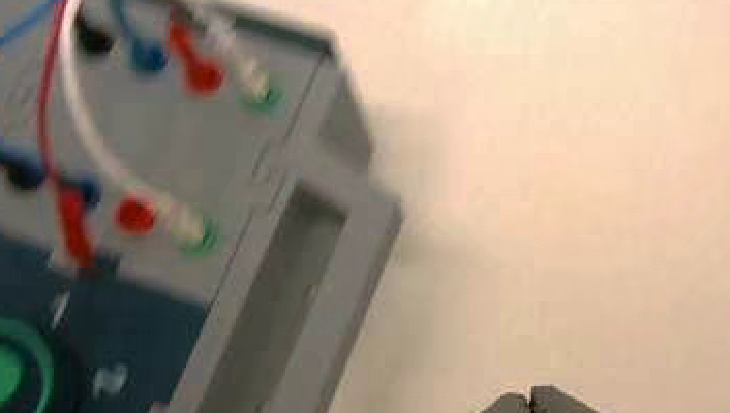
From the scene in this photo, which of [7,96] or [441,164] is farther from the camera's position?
[441,164]

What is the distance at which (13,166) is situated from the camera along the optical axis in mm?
322

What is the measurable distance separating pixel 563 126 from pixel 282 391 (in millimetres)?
188

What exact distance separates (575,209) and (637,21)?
99 millimetres

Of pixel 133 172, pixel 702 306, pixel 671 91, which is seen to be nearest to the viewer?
pixel 133 172

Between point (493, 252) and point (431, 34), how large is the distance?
0.11 meters

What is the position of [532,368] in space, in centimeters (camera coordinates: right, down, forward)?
(7.2, 6.9, 36.7)

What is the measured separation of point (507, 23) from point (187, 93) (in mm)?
165

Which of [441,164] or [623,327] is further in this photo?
[441,164]

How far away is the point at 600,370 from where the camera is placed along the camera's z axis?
1.186 feet

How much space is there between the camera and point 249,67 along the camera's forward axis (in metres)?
0.32

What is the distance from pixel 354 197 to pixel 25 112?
0.422ft

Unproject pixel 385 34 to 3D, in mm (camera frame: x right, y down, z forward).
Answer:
(12, -82, 431)

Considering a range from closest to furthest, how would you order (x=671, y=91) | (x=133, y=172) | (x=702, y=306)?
1. (x=133, y=172)
2. (x=702, y=306)
3. (x=671, y=91)

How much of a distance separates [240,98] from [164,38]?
0.04 meters

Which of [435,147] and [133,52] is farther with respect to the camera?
[435,147]

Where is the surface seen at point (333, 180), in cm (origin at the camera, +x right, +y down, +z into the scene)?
(-1.0, -0.9, 31.3)

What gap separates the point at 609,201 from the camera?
15.15 inches

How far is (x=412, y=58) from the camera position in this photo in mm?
425

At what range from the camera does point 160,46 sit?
34.2 cm

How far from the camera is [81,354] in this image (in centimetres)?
30.8

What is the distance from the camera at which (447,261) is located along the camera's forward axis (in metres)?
0.39

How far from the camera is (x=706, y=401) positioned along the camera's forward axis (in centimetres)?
34.9
